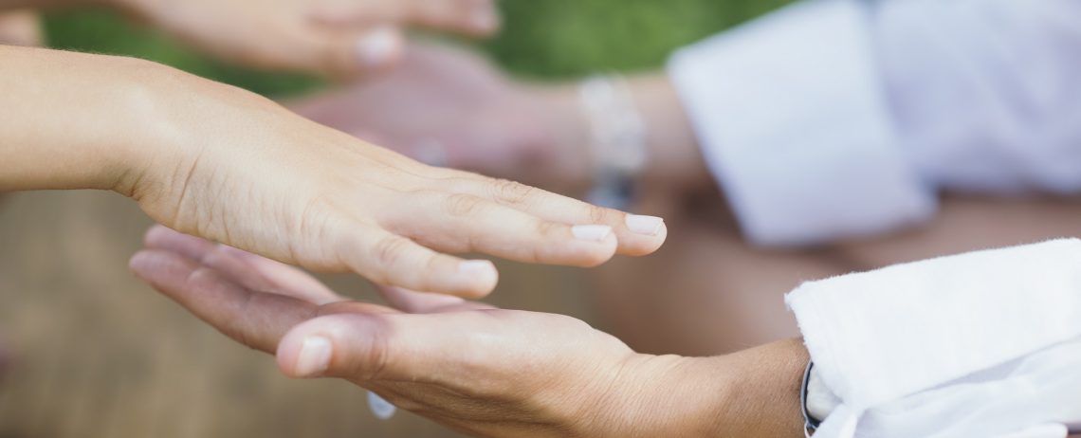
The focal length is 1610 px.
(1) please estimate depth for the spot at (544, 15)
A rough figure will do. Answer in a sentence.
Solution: The depth is 96 cm.
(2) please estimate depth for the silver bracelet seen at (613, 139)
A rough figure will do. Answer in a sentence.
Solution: The depth is 69 cm.
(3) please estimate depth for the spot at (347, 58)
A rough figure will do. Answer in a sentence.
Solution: The depth is 67 cm.
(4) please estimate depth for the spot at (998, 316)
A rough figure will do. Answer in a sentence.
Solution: The depth is 44 cm.
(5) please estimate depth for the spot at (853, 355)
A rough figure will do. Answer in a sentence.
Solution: The depth is 43 cm.
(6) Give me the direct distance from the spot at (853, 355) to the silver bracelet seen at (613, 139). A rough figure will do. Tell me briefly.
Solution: 28 cm or so.
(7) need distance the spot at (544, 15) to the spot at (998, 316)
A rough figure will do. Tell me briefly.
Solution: ~55 cm
